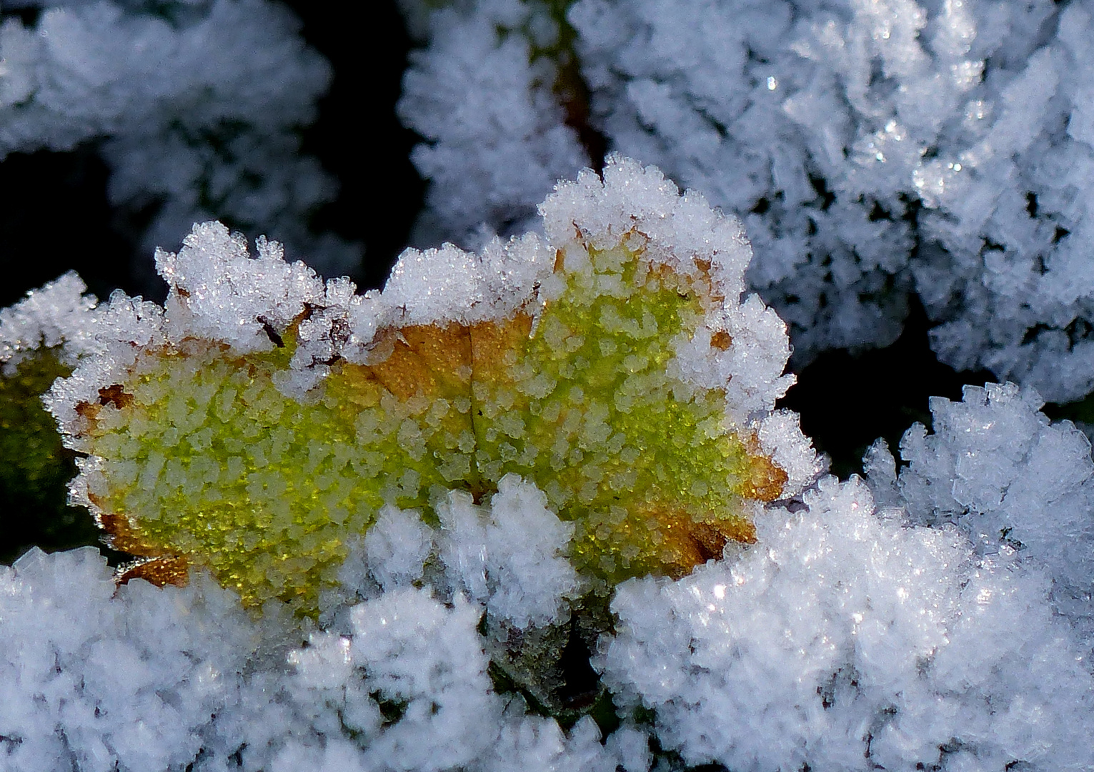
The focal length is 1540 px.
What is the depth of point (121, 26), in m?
0.097
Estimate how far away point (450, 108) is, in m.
0.101
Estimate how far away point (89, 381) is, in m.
0.077
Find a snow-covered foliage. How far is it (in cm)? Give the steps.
Pixel: (446, 403)
Opposite edges: (63, 430), (791, 376)
Apparent size = sqrt((791 - 63)^2 + (430 - 376)^2) = 730 px
Actual size ≈ 3.7 cm
Depth = focal length * actual size / apparent size = 1540 * 3.7 / 730 = 7.8 cm
